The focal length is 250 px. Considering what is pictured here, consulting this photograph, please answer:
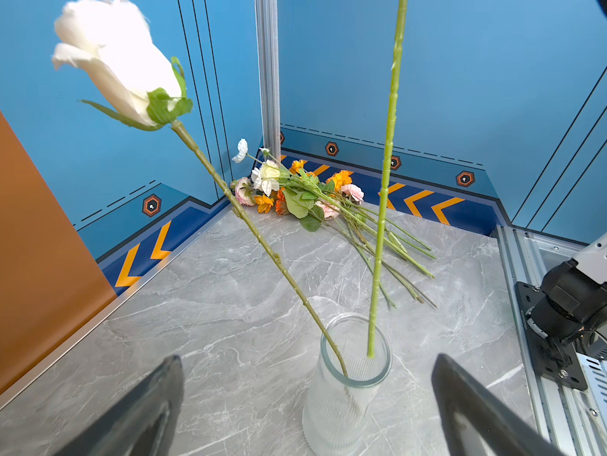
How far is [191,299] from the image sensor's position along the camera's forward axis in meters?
0.512

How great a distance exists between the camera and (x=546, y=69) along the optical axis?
51.6 centimetres

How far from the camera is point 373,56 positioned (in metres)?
0.638

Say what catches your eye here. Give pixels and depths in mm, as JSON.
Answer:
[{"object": "white rose bloom", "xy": [112, 55], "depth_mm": 119}]

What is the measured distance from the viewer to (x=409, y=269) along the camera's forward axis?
58.6cm

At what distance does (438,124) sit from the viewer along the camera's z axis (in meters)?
0.655

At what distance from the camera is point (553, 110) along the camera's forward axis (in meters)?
0.544

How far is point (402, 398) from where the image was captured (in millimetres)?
392

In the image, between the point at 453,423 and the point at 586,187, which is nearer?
the point at 453,423

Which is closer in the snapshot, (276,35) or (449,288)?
(449,288)

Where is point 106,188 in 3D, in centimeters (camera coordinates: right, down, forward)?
(-35.2, -6.6, 46.2)

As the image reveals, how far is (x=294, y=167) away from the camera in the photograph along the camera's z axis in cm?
81.3

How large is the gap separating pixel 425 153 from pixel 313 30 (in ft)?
1.412

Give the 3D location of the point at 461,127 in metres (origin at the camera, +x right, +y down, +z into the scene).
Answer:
(0.401, -0.239, 0.635)

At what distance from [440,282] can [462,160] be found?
0.330 m

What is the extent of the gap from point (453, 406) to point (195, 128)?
0.661 metres

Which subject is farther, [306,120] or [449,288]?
[306,120]

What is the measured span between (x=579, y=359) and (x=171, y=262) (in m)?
0.811
